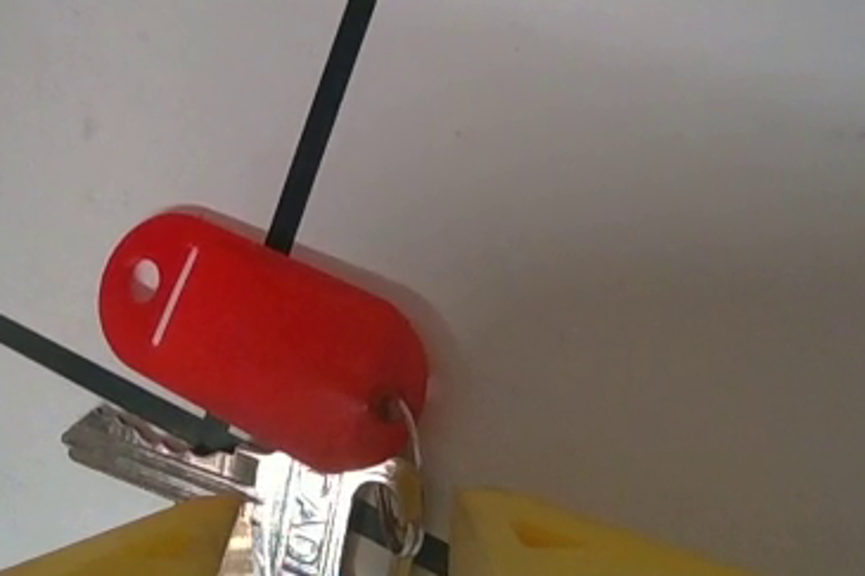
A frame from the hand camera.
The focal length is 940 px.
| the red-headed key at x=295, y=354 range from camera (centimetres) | 11 |
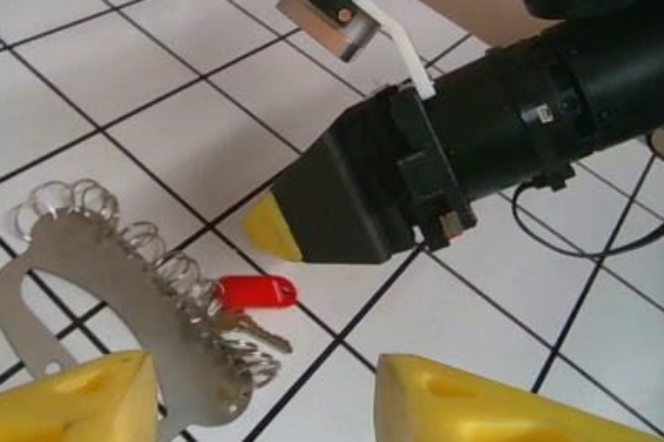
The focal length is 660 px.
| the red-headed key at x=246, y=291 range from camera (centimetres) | 36 |
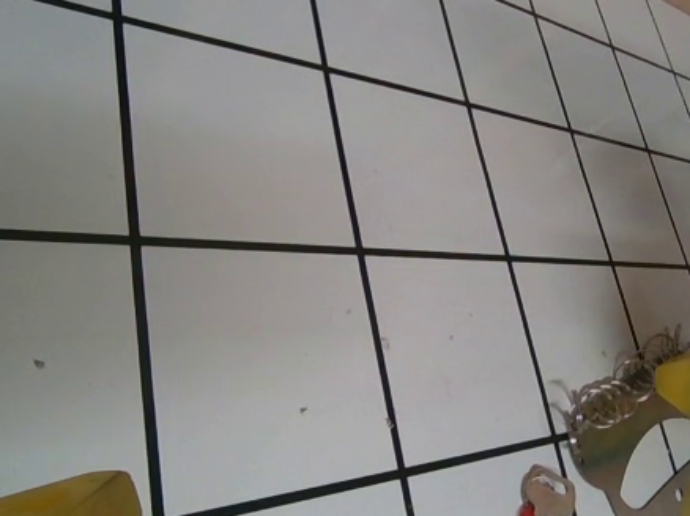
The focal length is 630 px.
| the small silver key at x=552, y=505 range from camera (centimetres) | 30 |
